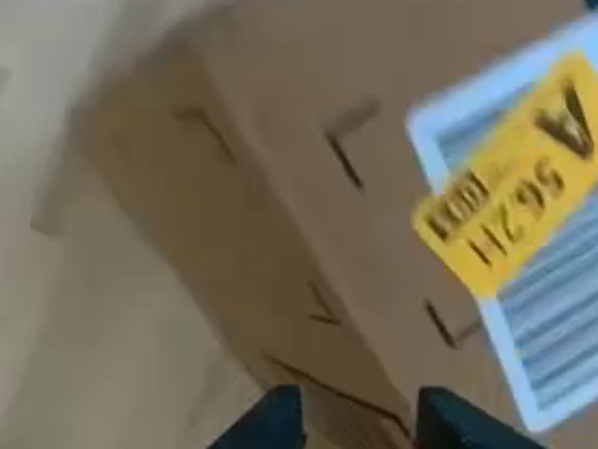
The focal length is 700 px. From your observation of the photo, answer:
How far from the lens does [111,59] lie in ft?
1.003

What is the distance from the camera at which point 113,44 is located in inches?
12.06

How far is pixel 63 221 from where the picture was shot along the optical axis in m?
0.299

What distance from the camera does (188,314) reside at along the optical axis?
1.060 ft

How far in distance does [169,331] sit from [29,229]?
0.251 feet

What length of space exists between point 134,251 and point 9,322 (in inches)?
2.42

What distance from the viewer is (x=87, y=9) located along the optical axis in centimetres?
30.1

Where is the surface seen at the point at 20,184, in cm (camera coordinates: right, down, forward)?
(-11.6, -1.6, 29.1)

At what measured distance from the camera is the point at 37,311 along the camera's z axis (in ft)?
0.966

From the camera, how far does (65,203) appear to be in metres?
0.299

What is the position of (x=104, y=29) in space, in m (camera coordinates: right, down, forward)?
(-0.083, -0.082, 0.304)

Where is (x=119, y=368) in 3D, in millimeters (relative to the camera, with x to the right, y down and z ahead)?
(-81, 65, 310)

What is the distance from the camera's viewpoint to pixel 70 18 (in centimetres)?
29.8

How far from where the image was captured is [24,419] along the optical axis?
292mm
